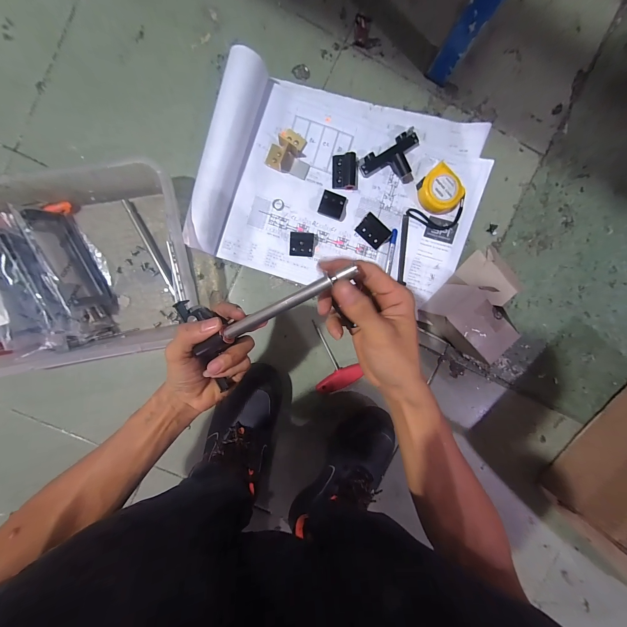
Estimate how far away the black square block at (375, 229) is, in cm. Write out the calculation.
Opposite edges: (363, 218), (388, 241)
Real size ≈ 6.0 cm
Size in the image = √((388 − 363)² + (241 − 218)²) = 34 px
Focal length ≈ 280 px
Depth = focal length × real size ÷ size in the image = 280 × 6.0 ÷ 34 = 49.4 cm
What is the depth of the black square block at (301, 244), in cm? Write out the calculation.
Opposite edges: (289, 243), (317, 243)
Real size ≈ 4.8 cm
Size in the image = 317 − 289 = 28 px
Depth = focal length × real size ÷ size in the image = 280 × 4.8 ÷ 28 = 48.0 cm
